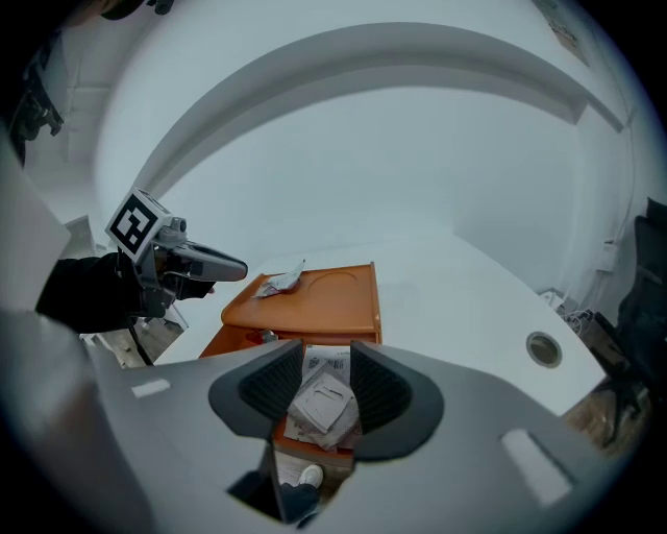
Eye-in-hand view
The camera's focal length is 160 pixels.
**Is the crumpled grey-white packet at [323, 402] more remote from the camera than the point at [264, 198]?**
no

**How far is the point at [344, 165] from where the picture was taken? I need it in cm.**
50.5 centimetres

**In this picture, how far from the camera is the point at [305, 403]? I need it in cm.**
14.0 centimetres

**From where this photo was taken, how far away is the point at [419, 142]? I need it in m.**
0.417 metres

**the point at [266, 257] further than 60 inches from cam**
no

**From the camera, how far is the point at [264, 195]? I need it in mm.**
605 millimetres

